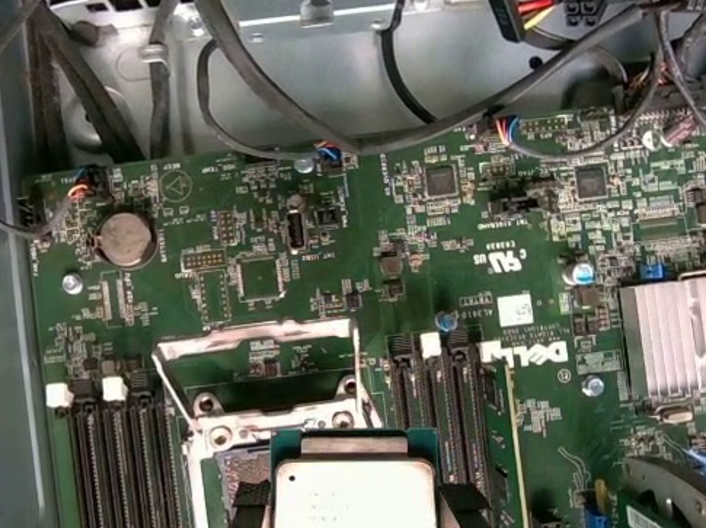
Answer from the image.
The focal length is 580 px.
Please report the distance between the lens and the cover at (204, 345). Measure in mm. Digits only.
218
Calculate the distance from the cover at (204, 345) to pixel (124, 157). Measure in mm. Digits only.
84
Range to pixel (9, 223) (mm)? Digits only.
195
I'd like the distance from the camera to pixel (152, 434). Measure in mm. Digits only.
212
Depth reading at pixel (83, 527) (mm)? Digits only.
210
Tell me how far into the scene pixel (217, 307) sits, measured from the camera. Measure in mm. Digits only.
219
is pixel (336, 371) closer than 400 millimetres to the camera
(Y/N)
Y.
